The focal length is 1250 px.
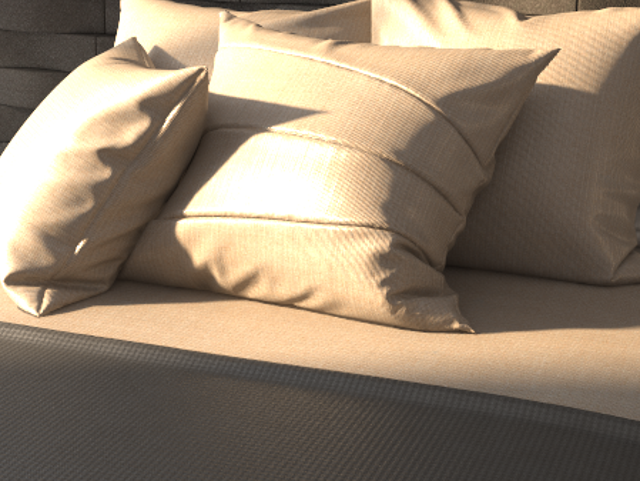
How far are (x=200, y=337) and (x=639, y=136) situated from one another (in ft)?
2.79

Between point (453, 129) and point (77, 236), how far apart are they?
2.01 ft

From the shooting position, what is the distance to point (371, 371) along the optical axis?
1.72 m

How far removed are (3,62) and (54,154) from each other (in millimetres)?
1392

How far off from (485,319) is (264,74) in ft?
1.76

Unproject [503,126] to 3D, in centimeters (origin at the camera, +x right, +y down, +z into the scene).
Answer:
(30, -18, 201)

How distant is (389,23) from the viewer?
231 cm

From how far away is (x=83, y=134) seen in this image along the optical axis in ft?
6.49

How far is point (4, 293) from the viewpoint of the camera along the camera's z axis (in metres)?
2.03

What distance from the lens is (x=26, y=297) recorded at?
6.36ft

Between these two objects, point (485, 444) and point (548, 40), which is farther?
point (548, 40)

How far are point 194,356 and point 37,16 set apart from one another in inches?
68.9

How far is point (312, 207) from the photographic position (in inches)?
74.1

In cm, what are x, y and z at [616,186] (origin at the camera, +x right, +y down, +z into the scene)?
(50, -9, 211)

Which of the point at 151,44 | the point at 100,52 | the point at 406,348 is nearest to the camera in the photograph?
the point at 406,348

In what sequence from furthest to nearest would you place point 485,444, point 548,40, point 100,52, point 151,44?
point 100,52 → point 151,44 → point 548,40 → point 485,444

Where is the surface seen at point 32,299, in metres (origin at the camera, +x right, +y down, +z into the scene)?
(-0.44, 0.09, 1.94)

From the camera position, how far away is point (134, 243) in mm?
2060

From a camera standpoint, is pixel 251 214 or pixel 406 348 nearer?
pixel 406 348

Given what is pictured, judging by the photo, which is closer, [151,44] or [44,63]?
[151,44]

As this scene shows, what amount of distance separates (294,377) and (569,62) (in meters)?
0.83

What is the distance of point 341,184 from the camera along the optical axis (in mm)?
1884

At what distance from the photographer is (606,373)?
1.72m
